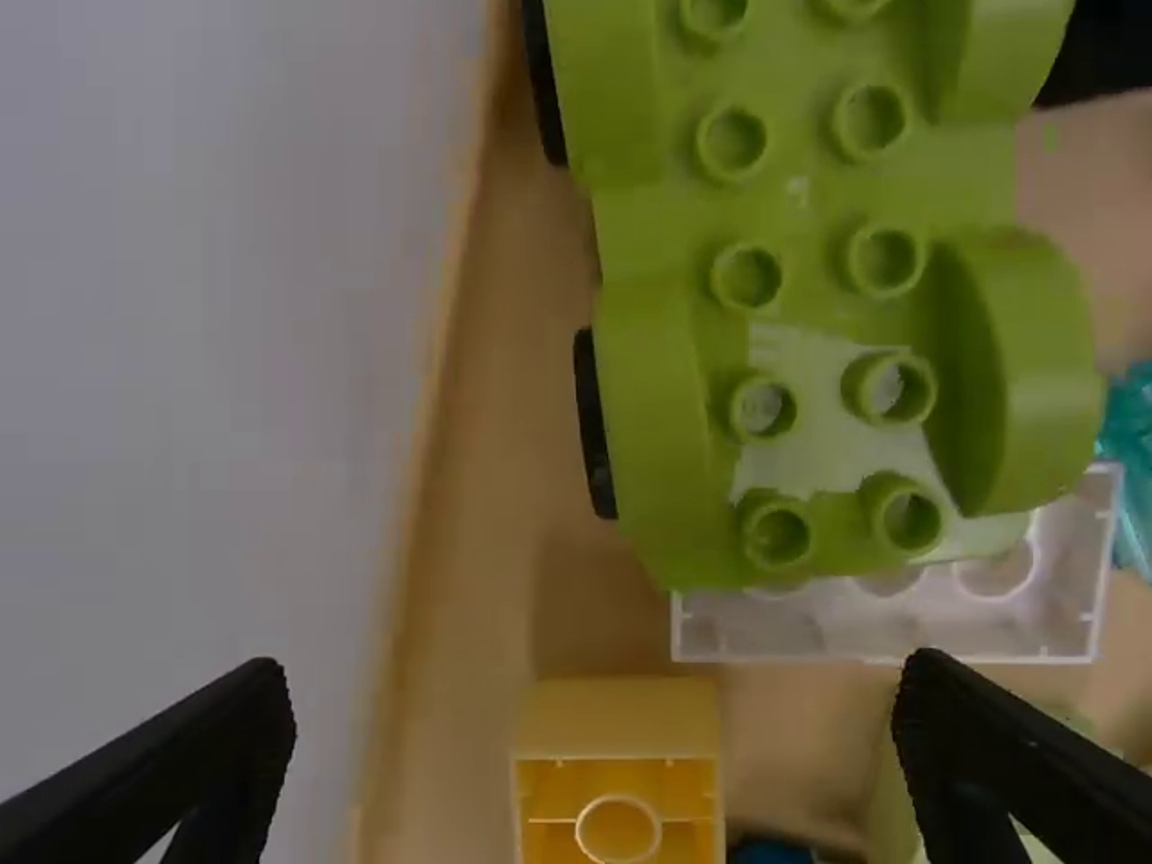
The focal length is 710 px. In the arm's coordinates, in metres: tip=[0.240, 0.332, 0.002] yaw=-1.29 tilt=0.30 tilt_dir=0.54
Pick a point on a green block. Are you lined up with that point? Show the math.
Green block: pixel (850, 382)
Where the gripper would land: (609, 595)
Offset right in the image ≈ 0.034 m
Offset up in the image ≈ 0.042 m
Image right, in the arm's axes = (cos(yaw), sin(yaw)) = (cos(-1.29), sin(-1.29)) = (0.277, -0.961)
Image up, in the arm's axes = (-sin(yaw), cos(yaw)) = (0.961, 0.277)
Move = offset right · image right + offset up · image up = 0.034 · (0.277, -0.961) + 0.042 · (0.961, 0.277) = (0.050, -0.021) m
Target = tip + move = (0.240, 0.332) + (0.050, -0.021) = (0.290, 0.311) m
Length of the move = √(0.050² + (-0.021)²) = 0.054 m
Lined up (within 0.02 m)? 0.054 ≥ 0.02, so no
